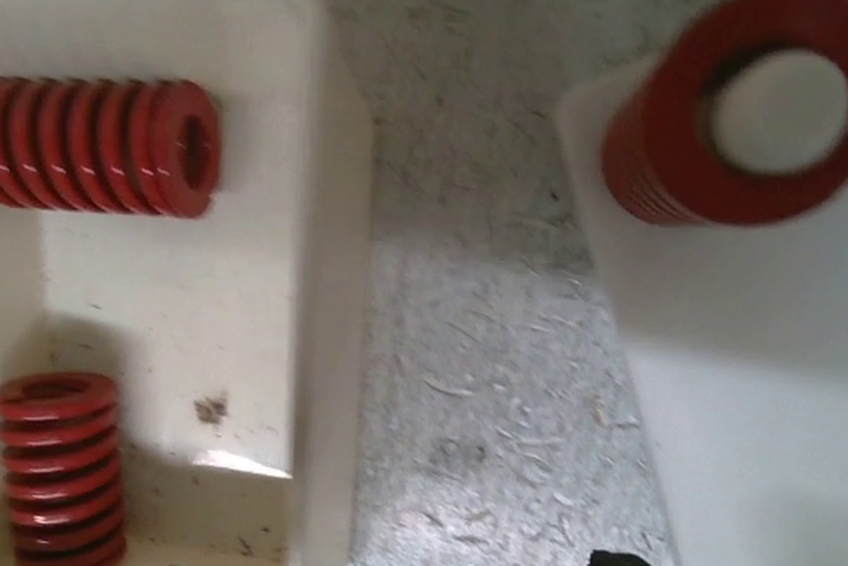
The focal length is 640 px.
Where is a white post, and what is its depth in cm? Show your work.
Pixel: (781, 96)
Edges: (748, 69), (816, 159)
Apparent size = sqrt((816 - 748)^2 + (159 - 69)^2) = 113 px
True size ≈ 1.4 cm
Depth = focal length * true size / apparent size = 640 * 1.4 / 113 = 7.9 cm
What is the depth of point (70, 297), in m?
0.180
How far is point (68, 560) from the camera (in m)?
0.173
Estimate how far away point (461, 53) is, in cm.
14.8
